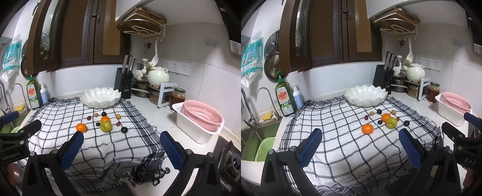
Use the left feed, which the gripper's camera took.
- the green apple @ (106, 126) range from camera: 355 mm
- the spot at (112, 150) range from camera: 284 mm
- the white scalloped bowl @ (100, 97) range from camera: 699 mm
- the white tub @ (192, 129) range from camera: 303 mm
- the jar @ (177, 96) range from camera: 503 mm
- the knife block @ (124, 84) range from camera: 666 mm
